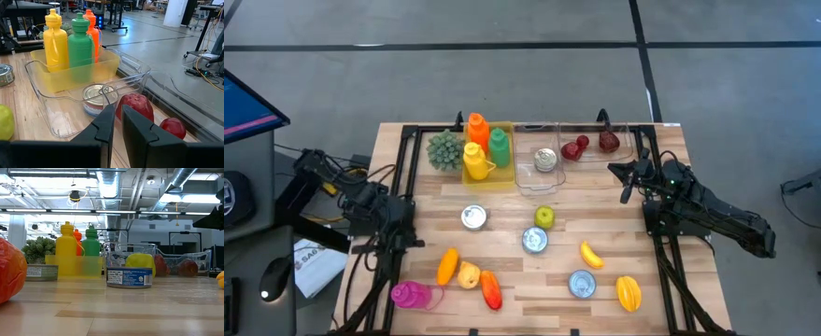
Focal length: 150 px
**Question:** The spot at pixel x=81, y=96 is how far from the spot at pixel x=221, y=73, in feet? Answer in a sentence.
**Answer:** The spot at pixel x=221, y=73 and the spot at pixel x=81, y=96 sit about 9.8 feet from each other.

**Question:** What's the straight distance from the spot at pixel x=223, y=11 over to the spot at pixel x=89, y=81, in feet? Answer in a sentence.
**Answer:** The actual distance between the spot at pixel x=223, y=11 and the spot at pixel x=89, y=81 is close to 9.6 feet.

**Question:** depth of the spot at pixel x=134, y=19
Measure in feet. Answer in a sentence.
**Answer:** The distance between the lens and the spot at pixel x=134, y=19 is 21.3 feet.

